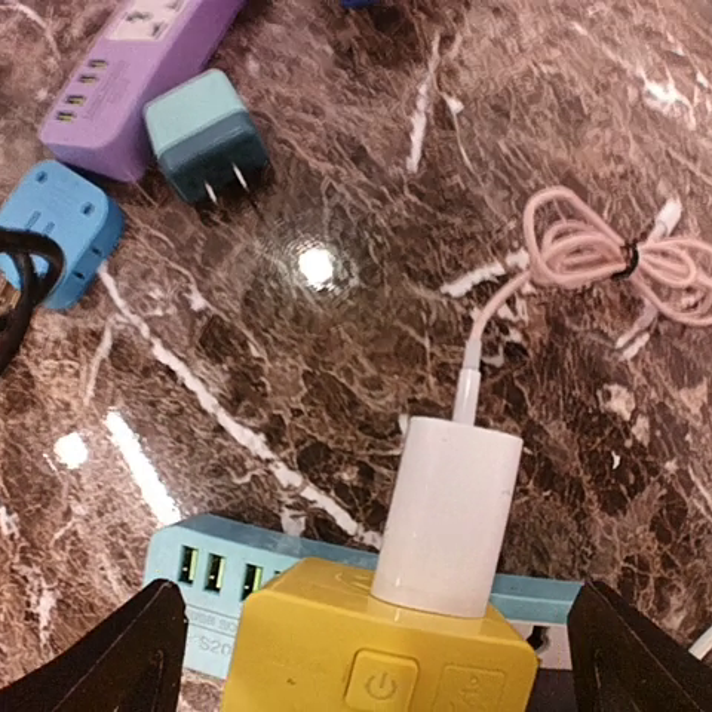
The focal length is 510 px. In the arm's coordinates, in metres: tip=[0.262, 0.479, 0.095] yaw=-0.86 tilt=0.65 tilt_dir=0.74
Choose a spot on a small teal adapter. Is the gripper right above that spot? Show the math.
Small teal adapter: at (54, 203)
Going straight down, the gripper lands at: (379, 615)
Error right in the picture ≈ -0.146 m
Error up in the picture ≈ 0.139 m
Picture right, in the arm's axes = (cos(yaw), sin(yaw)) = (cos(-0.86), sin(-0.86)) = (0.652, -0.758)
Picture up, in the arm's axes = (-sin(yaw), cos(yaw)) = (0.758, 0.652)
Move = error right * picture right + error up * picture up = -0.146 * (0.652, -0.758) + 0.139 * (0.758, 0.652) = (0.010, 0.201) m
Target = tip + move = (0.262, 0.479) + (0.010, 0.201) = (0.272, 0.680) m
Distance to move = sqrt(0.010^2 + 0.201^2) = 0.201 m
Lined up (within 0.02 m)? 0.201 >= 0.02, so no
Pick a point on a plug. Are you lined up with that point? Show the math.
Plug: at (205, 137)
Going straight down, the gripper lands at: (379, 615)
Error right in the picture ≈ -0.068 m
Error up in the picture ≈ 0.152 m
Picture right, in the arm's axes = (cos(yaw), sin(yaw)) = (cos(-0.86), sin(-0.86)) = (0.652, -0.758)
Picture up, in the arm's axes = (-sin(yaw), cos(yaw)) = (0.758, 0.652)
Move = error right * picture right + error up * picture up = -0.068 * (0.652, -0.758) + 0.152 * (0.758, 0.652) = (0.071, 0.151) m
Target = tip + move = (0.262, 0.479) + (0.071, 0.151) = (0.333, 0.630) m
Distance to move = sqrt(0.071^2 + 0.151^2) = 0.167 m
Lined up (within 0.02 m)? 0.167 >= 0.02, so no
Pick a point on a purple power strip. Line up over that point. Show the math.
Purple power strip: at (156, 43)
Going straight down, the gripper lands at: (379, 615)
Error right in the picture ≈ -0.102 m
Error up in the picture ≈ 0.210 m
Picture right, in the arm's axes = (cos(yaw), sin(yaw)) = (cos(-0.86), sin(-0.86)) = (0.652, -0.758)
Picture up, in the arm's axes = (-sin(yaw), cos(yaw)) = (0.758, 0.652)
Move = error right * picture right + error up * picture up = -0.102 * (0.652, -0.758) + 0.210 * (0.758, 0.652) = (0.093, 0.214) m
Target = tip + move = (0.262, 0.479) + (0.093, 0.214) = (0.355, 0.693) m
Distance to move = sqrt(0.093^2 + 0.214^2) = 0.233 m
Lined up to begin with (within 0.02 m)? 0.233 >= 0.02, so no
